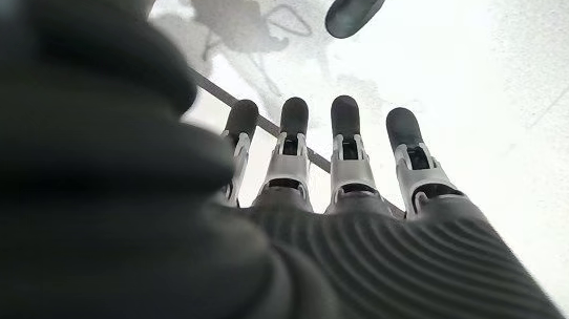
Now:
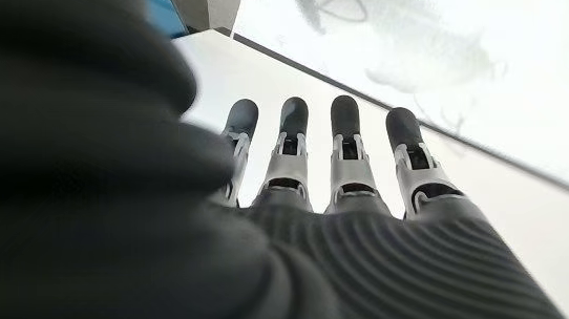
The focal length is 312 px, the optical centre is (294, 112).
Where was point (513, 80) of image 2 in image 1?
hidden
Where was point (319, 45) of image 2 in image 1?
[232, 65]
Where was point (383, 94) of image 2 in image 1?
hidden
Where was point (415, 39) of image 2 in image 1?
[323, 76]
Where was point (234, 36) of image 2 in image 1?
hidden
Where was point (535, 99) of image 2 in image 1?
hidden
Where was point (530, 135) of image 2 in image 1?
hidden
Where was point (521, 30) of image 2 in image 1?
[412, 86]
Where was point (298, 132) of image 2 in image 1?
on the gripper
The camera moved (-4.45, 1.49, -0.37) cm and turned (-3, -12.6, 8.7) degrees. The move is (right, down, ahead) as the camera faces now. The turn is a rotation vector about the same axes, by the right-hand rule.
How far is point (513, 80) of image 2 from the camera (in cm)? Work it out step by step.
In image 1: hidden, so can't triangulate
Estimated depth ≈ 46.9 cm
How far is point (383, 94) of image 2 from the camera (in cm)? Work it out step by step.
In image 1: hidden, so can't triangulate
Estimated depth ≈ 53.1 cm
